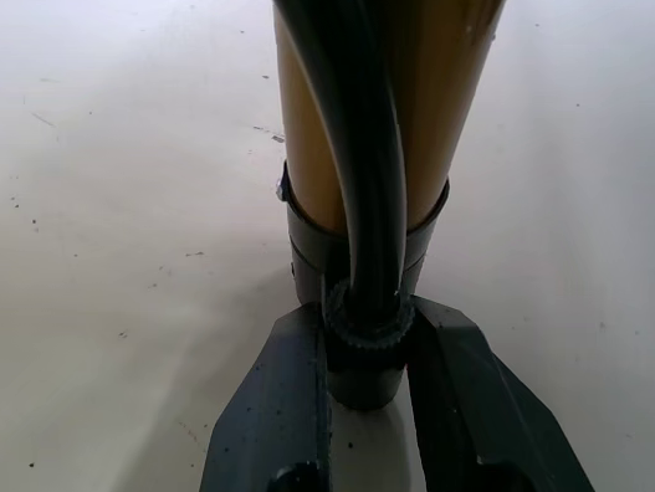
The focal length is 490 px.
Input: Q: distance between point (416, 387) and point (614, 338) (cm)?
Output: 5.4 cm
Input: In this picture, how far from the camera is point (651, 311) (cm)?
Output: 11.3 cm
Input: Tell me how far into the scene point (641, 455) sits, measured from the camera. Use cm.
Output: 9.0 cm
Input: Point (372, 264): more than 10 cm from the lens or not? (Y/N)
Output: N
